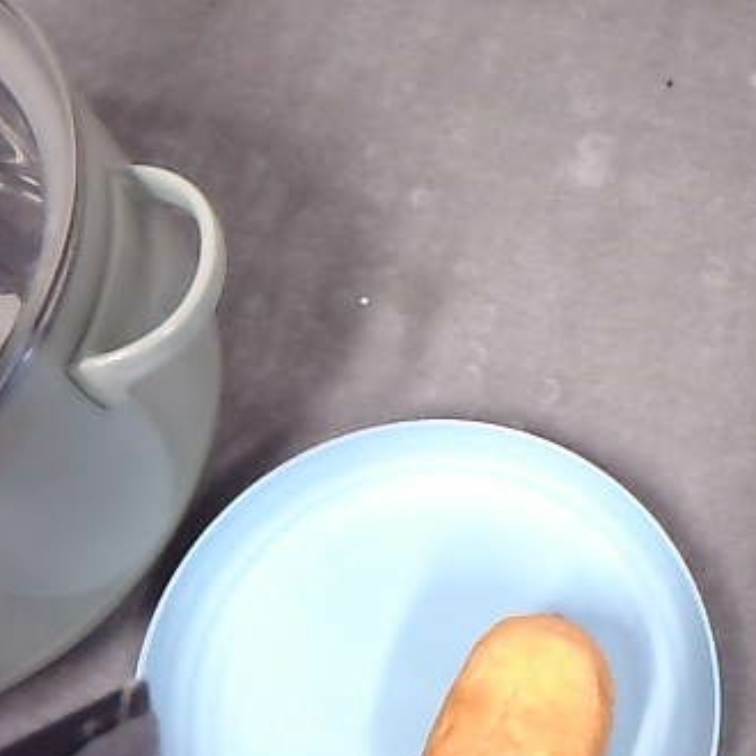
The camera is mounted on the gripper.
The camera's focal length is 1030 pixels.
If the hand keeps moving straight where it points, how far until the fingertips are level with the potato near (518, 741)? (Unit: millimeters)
149 mm

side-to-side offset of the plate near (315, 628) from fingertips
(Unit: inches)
left: 2.8 in

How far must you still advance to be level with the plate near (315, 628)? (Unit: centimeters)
22.5 cm

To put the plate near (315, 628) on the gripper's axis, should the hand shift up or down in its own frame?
down

